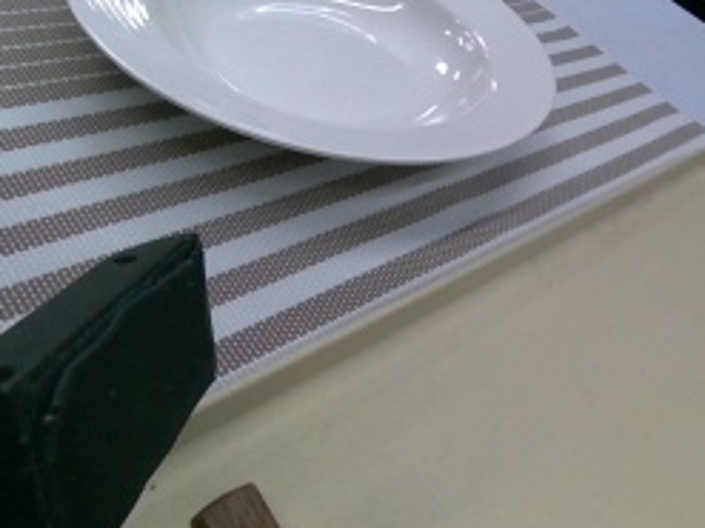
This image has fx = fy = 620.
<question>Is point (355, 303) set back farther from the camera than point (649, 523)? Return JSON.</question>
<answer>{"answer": true}</answer>
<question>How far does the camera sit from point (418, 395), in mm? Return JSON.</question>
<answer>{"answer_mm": 192}</answer>
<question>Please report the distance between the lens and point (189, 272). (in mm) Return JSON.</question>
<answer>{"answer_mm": 84}</answer>
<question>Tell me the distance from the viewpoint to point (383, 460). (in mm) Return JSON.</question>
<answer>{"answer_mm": 176}</answer>
